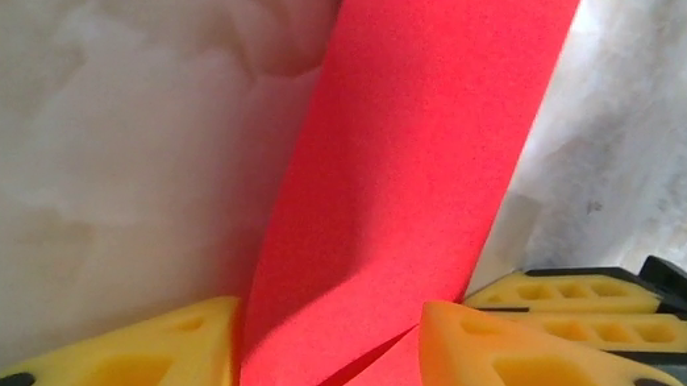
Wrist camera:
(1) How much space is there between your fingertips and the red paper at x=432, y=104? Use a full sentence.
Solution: The red paper at x=432, y=104 is located 1.8 in from the end effector's fingertips.
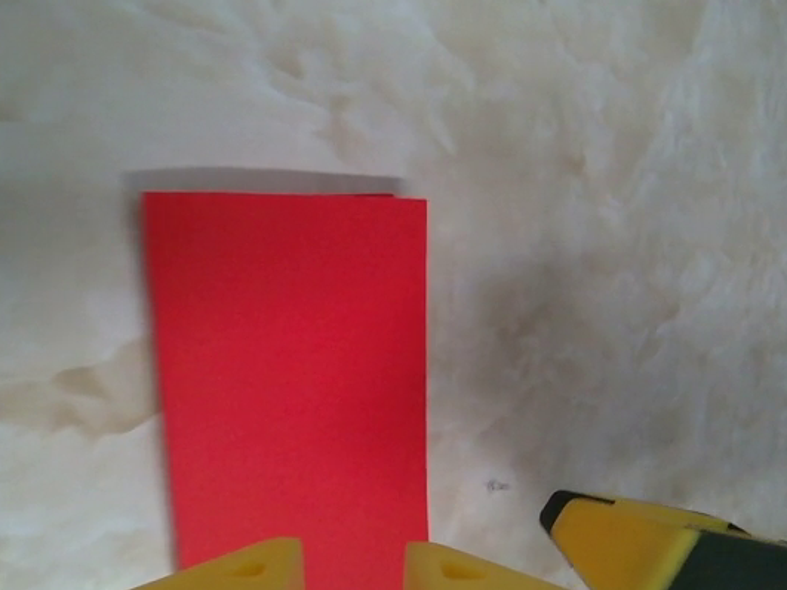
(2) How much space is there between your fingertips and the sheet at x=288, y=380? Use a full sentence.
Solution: The sheet at x=288, y=380 is located 4.1 in from the end effector's fingertips.
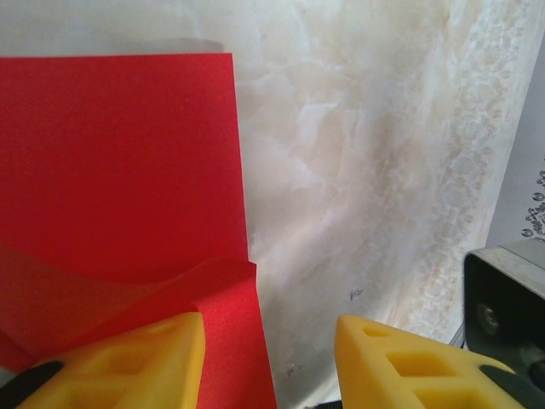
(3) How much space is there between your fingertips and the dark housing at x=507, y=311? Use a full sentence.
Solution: The dark housing at x=507, y=311 is located 2.7 in from the end effector's fingertips.
